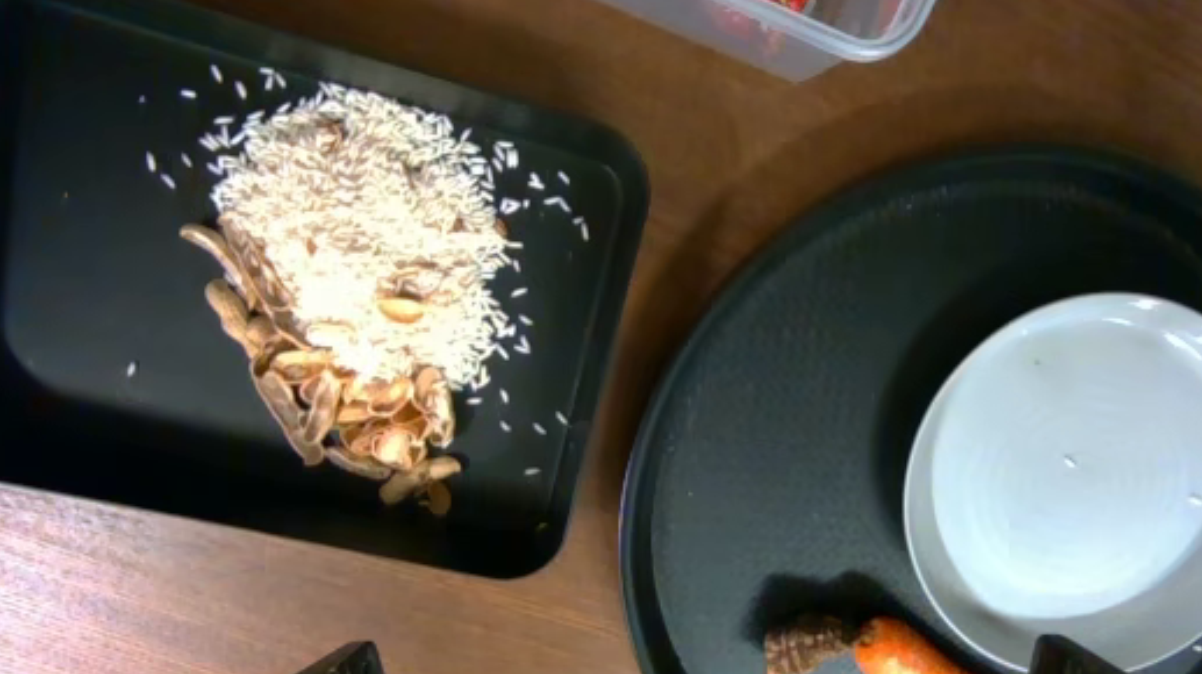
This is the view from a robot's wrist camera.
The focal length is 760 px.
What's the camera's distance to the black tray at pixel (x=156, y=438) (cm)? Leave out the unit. 32.0
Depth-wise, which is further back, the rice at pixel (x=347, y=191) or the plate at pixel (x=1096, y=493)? plate
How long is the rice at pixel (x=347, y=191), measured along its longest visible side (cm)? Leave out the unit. 12.7
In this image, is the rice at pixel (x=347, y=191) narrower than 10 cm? Yep
